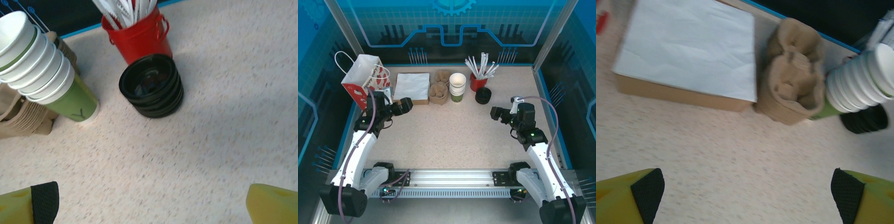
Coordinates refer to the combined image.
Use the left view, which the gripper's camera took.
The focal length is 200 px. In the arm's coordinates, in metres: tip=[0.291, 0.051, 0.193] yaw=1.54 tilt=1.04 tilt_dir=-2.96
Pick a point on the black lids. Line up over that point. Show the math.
Black lids: at (151, 85)
Spot straight below the gripper: (198, 221)
Gap right in the picture ≈ -0.038 m
Gap up in the picture ≈ 0.179 m
Picture right, in the arm's axes = (cos(yaw), sin(yaw)) = (cos(1.54), sin(1.54)) = (0.031, 1.000)
Picture up, in the arm's axes = (-sin(yaw), cos(yaw)) = (-1.000, 0.031)
Move = gap right × picture right + gap up × picture up = -0.038 × (0.031, 1.000) + 0.179 × (-1.000, 0.031) = (-0.180, -0.032) m
Target = tip + move = (0.291, 0.051) + (-0.180, -0.032) = (0.111, 0.019) m
Distance to move = √((-0.180)² + (-0.032)²) = 0.183 m
Already lined up (within 0.02 m)? 0.183 ≥ 0.02, so no
